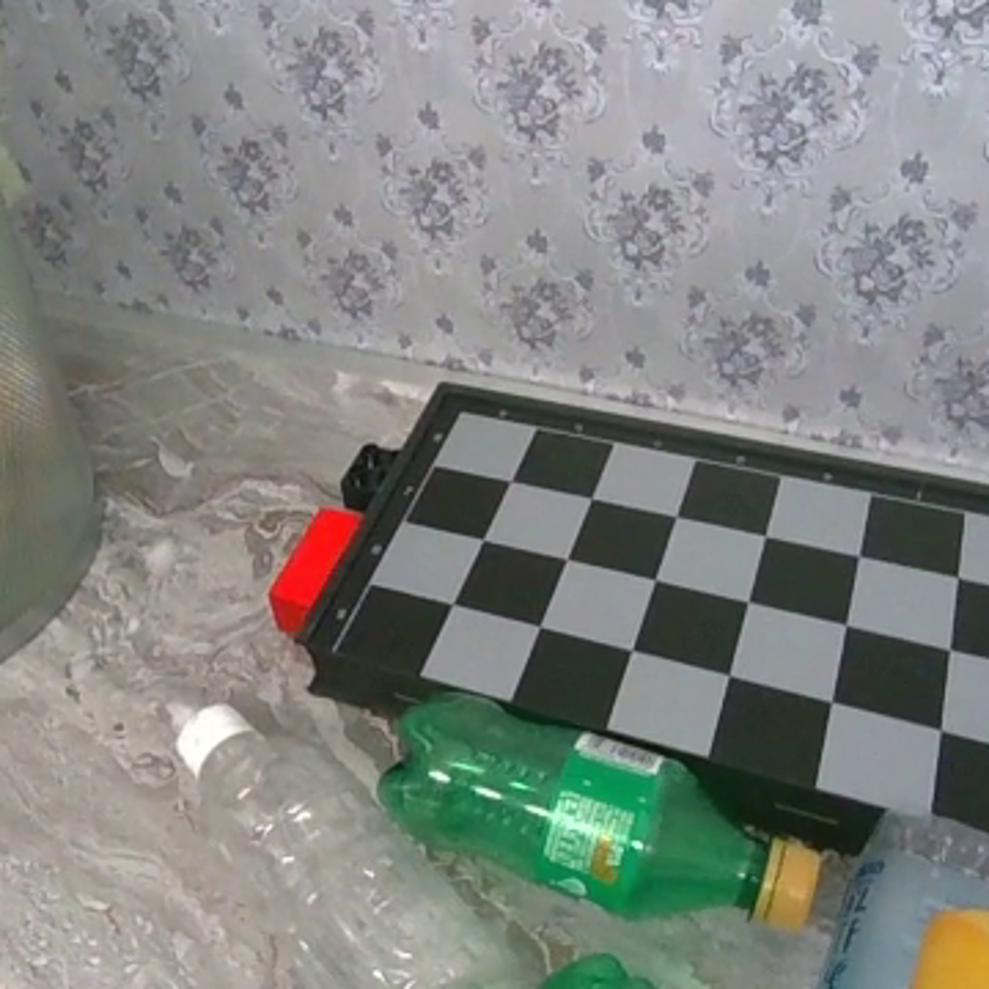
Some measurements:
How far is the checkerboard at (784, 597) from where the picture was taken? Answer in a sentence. The camera depth at the checkerboard at (784, 597) is 455mm.
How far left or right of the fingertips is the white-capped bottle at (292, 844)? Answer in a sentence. Taken left-right from the claw, the white-capped bottle at (292, 844) is located 29mm to the left.
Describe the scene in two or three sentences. A black and grey checkered board lies near a wall, with a red block by its left edge. Several plastic bottles, some clear and some green, lie in front of it. A large, pale rounded object is partly visible at the left edge.
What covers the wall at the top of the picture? It is pale grey wallpaper with a floral pattern.
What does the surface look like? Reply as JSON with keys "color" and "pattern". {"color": "grey-beige", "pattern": "marbled"}
